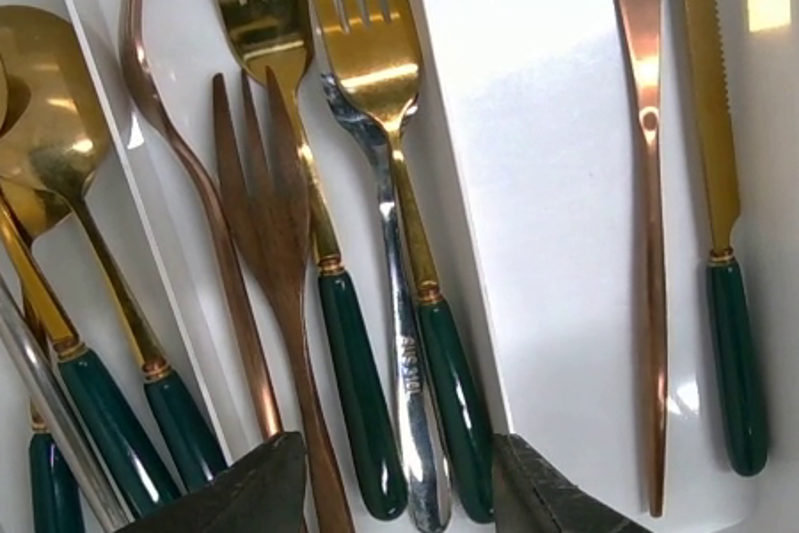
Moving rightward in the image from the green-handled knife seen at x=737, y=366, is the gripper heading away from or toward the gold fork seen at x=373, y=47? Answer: Away from.
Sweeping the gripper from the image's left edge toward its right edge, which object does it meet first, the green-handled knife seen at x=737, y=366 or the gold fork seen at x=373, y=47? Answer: The gold fork.
